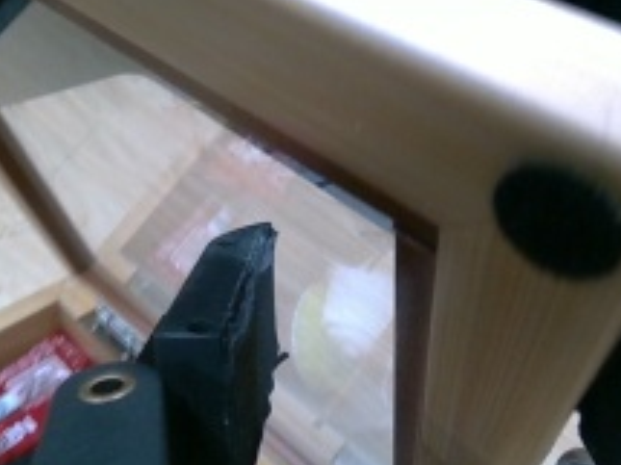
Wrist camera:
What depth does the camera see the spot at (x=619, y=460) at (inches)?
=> 3.0 inches.
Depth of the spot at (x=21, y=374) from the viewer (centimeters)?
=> 29.9 centimeters.
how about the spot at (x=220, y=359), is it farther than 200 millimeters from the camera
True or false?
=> False.
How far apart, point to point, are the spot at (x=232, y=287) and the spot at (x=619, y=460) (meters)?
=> 0.053 meters.
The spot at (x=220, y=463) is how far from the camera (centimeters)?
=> 7.5 centimeters.
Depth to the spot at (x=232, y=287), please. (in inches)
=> 3.2 inches.
